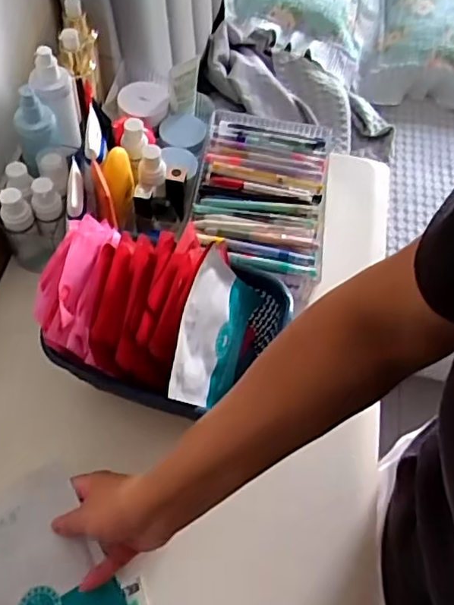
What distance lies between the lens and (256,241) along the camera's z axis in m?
0.678

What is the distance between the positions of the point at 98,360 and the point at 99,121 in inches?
11.34

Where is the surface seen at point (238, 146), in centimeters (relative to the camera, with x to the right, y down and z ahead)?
(1.4, -20.1, 75.2)

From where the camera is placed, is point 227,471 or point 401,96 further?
point 401,96

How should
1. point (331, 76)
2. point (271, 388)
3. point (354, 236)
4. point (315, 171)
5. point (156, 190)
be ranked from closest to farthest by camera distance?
point (271, 388) < point (156, 190) < point (315, 171) < point (354, 236) < point (331, 76)

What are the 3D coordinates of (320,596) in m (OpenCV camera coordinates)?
(0.085, 0.270, 0.558)

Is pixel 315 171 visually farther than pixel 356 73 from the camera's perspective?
No

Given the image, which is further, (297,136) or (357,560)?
(297,136)

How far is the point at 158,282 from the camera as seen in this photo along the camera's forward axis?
0.511m

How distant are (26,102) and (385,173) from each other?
0.484 m

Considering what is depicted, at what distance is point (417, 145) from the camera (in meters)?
1.234

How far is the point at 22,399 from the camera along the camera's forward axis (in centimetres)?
63.1

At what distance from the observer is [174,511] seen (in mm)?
459

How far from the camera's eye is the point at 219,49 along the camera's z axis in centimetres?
114.5

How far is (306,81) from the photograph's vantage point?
1.175 m

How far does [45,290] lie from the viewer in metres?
0.518

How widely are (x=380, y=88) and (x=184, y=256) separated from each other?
2.966 feet

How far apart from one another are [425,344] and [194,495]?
205 millimetres

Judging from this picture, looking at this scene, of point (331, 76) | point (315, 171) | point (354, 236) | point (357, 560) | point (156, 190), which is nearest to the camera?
point (357, 560)

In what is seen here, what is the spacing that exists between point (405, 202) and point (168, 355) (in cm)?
82.6

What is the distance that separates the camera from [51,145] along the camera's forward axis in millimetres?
625

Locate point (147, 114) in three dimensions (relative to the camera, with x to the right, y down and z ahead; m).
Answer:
(-0.105, -0.250, 0.771)

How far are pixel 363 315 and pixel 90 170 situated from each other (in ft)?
1.204
